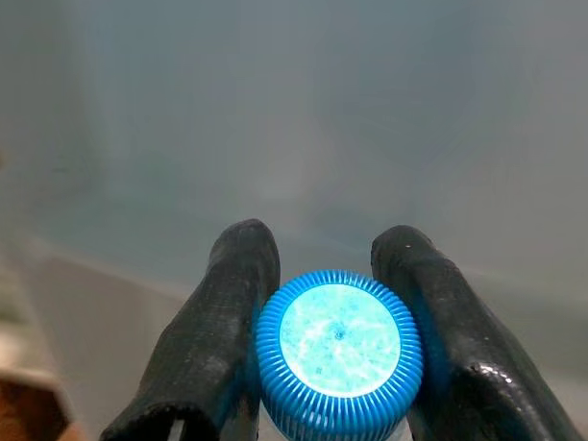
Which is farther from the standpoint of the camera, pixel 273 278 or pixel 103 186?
pixel 103 186

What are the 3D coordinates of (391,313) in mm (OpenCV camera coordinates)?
(18, 17, 70)

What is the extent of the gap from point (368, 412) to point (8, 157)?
22.8cm

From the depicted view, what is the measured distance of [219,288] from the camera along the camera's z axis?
6.8 centimetres

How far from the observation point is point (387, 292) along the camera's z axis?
0.239 feet

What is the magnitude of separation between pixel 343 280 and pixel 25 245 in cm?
23.2

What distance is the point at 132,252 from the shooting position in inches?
9.16

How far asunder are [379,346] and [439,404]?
0.041 feet

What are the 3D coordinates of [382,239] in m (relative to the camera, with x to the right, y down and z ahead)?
(0.022, 0.005, 0.096)

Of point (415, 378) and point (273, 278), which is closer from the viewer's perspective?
point (415, 378)

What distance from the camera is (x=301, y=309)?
0.233 ft

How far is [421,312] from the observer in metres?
0.069

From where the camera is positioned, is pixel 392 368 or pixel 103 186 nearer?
pixel 392 368

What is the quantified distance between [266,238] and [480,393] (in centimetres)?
5.3

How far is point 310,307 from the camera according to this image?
71 millimetres

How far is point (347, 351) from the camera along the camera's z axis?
6.7 centimetres

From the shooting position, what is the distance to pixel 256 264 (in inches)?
3.08

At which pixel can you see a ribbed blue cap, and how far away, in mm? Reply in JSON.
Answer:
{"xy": [338, 361], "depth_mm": 66}
